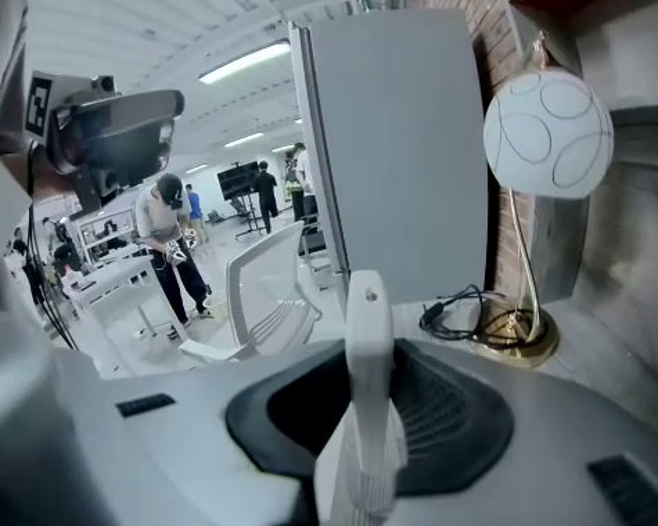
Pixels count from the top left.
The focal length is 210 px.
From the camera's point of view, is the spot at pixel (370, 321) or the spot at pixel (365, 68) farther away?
The spot at pixel (365, 68).

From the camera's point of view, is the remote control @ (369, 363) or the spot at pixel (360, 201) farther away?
The spot at pixel (360, 201).

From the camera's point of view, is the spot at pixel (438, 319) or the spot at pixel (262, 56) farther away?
The spot at pixel (262, 56).

